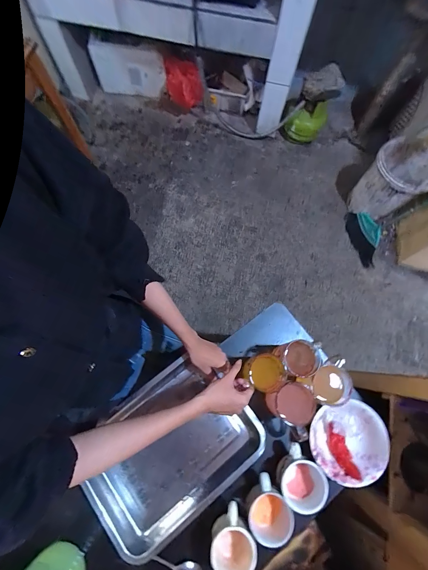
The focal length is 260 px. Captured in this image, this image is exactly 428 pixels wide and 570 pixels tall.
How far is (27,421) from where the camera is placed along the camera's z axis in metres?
0.26

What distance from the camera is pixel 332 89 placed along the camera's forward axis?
1.38 meters

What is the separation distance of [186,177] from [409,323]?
1.46 meters

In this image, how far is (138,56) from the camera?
1.44 meters

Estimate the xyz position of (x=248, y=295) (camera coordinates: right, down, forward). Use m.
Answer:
(0.185, 0.056, 1.420)

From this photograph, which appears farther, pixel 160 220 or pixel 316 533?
pixel 160 220

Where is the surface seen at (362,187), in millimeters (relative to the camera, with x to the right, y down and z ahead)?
(811, -534, 1441)

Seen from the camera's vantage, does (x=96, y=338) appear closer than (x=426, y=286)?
Yes

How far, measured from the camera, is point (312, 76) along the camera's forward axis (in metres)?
1.30

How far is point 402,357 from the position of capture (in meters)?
1.31

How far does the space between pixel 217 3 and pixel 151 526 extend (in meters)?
1.69

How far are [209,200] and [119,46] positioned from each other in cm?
93.1

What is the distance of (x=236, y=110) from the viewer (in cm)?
155.0

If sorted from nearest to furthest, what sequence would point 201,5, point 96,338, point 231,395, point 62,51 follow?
point 96,338 → point 231,395 → point 201,5 → point 62,51

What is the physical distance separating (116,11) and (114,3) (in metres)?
0.03

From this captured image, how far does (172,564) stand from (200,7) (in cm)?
176.3

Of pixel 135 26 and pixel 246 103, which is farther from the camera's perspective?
pixel 246 103

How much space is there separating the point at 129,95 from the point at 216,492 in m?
1.99

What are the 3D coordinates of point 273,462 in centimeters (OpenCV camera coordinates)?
(12.9, 38.3, 56.7)

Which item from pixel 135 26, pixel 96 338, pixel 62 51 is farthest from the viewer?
pixel 62 51

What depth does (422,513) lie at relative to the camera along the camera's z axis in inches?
21.51

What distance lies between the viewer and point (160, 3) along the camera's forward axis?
1.11 m

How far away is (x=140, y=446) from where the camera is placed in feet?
1.30
